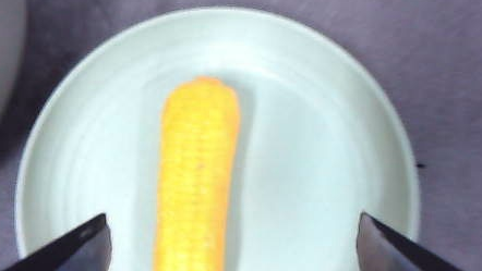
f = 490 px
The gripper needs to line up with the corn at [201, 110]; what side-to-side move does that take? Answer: That's 1.7cm left.
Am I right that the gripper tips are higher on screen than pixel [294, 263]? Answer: Yep.
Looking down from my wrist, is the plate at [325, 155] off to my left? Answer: nope
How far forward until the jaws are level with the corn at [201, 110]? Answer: That'd be 11.3cm.
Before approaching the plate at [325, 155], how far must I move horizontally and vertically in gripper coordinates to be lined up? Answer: Move 5.0cm right and 3.8cm down.
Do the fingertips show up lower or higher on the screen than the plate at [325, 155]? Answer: The fingertips are lower in the frame.
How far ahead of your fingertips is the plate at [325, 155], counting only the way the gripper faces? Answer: Looks like 13.3cm.
